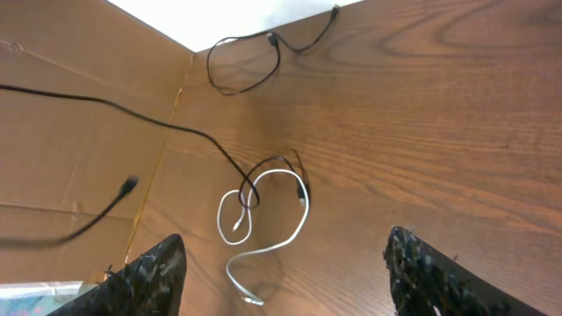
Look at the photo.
* **camera depth of the surface at (x=95, y=243) (meters):** 0.864
* **the surface at (x=373, y=260)/the surface at (x=151, y=303) closer to camera:** surface at (x=151, y=303)
* **the surface at (x=262, y=290) range from camera (meters):** 0.502
* **d_depth(the surface at (x=63, y=129), the surface at (x=547, y=109)) (meters):** 0.475
* **camera range to the surface at (x=278, y=220) (meters):** 0.520
